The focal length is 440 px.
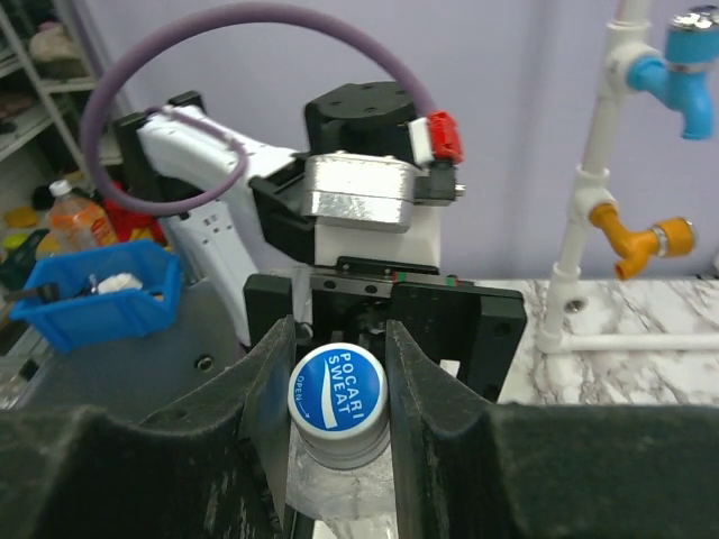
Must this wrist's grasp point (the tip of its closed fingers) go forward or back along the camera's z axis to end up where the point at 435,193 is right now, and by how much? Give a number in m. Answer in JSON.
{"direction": "forward", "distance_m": 0.019}

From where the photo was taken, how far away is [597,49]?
0.595 metres

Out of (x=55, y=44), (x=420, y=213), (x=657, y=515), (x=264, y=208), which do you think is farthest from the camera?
(x=55, y=44)

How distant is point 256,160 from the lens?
364 millimetres

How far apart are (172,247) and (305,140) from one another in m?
0.341

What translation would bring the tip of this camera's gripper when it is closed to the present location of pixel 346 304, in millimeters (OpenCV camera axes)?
(-3, -3, 79)

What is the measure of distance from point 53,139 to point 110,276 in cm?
220.2

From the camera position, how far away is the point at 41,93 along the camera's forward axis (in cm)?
198.1

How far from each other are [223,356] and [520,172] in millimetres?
588

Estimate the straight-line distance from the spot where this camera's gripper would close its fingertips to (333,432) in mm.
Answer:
49

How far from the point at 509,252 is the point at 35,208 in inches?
105.78

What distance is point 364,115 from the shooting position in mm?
228

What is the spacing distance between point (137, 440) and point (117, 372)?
832mm

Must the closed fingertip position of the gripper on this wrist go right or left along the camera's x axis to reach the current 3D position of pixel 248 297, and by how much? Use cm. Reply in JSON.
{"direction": "left", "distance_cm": 4.5}

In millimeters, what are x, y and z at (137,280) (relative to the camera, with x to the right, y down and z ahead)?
(-447, 15, 868)

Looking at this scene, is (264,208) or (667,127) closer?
(264,208)

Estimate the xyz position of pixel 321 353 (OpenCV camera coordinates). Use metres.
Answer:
(-0.011, 0.021, 0.115)

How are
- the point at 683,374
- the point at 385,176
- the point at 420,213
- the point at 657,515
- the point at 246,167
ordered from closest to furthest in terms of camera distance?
the point at 657,515
the point at 385,176
the point at 420,213
the point at 246,167
the point at 683,374

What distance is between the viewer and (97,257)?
0.831 meters

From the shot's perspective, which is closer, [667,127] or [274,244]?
[274,244]

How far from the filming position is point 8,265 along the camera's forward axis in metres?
2.059

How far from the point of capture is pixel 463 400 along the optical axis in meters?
0.078

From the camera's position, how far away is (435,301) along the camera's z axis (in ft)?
0.681

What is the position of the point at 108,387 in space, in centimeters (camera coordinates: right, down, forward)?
(-42.1, 19.1, 72.1)

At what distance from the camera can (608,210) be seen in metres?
0.468

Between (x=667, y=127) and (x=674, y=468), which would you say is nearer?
(x=674, y=468)

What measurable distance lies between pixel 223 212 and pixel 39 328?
1.531 feet
